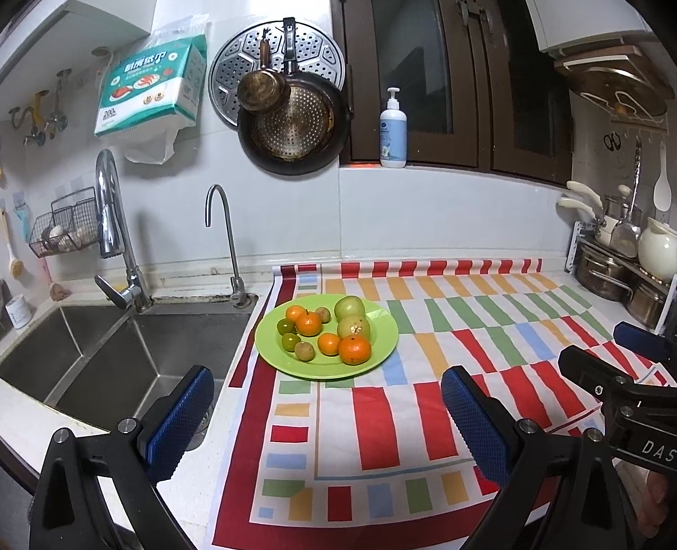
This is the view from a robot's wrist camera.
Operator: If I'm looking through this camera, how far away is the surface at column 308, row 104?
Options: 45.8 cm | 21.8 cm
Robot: 45.8 cm
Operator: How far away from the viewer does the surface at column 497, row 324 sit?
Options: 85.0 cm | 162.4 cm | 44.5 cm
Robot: 44.5 cm
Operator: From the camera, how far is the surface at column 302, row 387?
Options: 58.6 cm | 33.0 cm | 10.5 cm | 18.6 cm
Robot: 33.0 cm
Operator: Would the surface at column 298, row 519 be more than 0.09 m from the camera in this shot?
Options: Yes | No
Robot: Yes
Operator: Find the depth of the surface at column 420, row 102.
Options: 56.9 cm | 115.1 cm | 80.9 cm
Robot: 56.9 cm
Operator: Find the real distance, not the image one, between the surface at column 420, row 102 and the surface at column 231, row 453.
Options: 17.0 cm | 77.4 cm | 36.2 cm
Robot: 77.4 cm
